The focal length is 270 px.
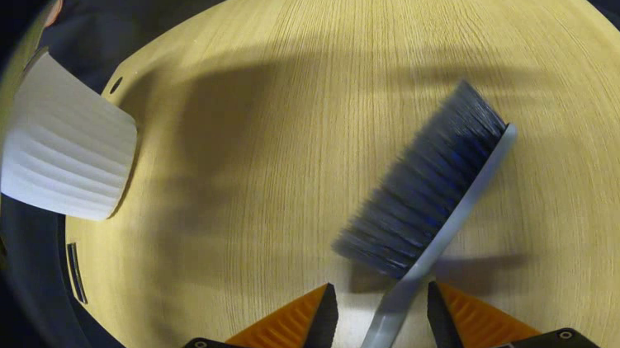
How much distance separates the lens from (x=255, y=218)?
0.202 m

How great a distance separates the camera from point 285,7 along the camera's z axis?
0.294 m

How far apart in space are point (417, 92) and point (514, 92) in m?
0.079

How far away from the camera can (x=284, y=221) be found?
191mm

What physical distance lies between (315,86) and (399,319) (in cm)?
21.2

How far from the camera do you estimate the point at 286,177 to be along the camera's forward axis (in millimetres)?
201

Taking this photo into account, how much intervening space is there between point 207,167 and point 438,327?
0.232 metres

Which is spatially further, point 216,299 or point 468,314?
point 216,299

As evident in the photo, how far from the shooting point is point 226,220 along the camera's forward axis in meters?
0.213

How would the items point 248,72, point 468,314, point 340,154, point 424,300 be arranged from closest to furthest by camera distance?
point 468,314
point 424,300
point 340,154
point 248,72

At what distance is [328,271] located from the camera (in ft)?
0.545

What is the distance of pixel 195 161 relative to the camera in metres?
0.253

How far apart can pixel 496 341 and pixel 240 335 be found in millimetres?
103

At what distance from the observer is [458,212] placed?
0.132m

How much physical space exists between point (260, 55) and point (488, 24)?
0.241 m

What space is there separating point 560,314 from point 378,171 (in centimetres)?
17.6

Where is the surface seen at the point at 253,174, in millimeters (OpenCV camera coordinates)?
(-47, 0, 215)

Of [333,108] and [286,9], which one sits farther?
[286,9]

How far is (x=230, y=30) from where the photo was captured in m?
0.323

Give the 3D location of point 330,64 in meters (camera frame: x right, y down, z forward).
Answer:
(0.014, -0.112, 0.222)

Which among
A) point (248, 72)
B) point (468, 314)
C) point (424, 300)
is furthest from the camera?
point (248, 72)

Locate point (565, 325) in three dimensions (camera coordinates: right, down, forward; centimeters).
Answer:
(15.9, 11.9, 8.3)

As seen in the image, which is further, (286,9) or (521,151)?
(286,9)
